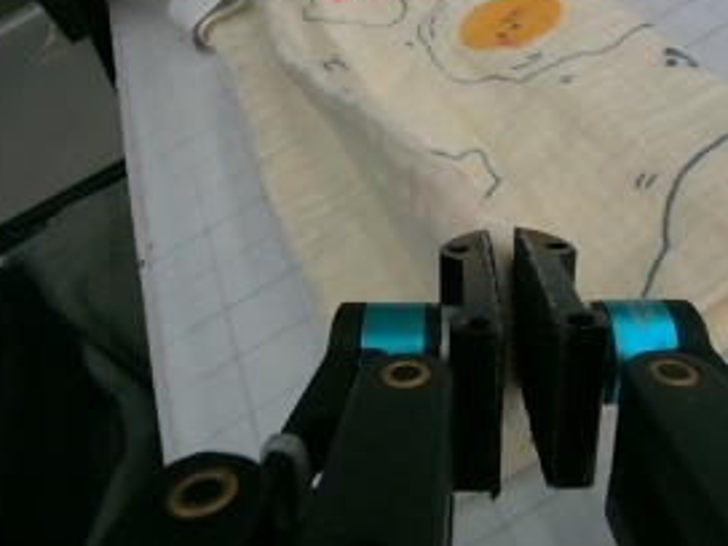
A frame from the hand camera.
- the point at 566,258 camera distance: 9.7 cm.
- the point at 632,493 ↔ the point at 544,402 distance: 1.9 cm.
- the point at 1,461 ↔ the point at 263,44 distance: 21.0 cm.
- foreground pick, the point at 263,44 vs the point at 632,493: The point at 632,493.
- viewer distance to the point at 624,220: 14.8 cm.
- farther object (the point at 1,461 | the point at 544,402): The point at 1,461.
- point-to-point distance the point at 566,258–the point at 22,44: 250.7 cm.
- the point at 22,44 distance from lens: 215.0 cm.
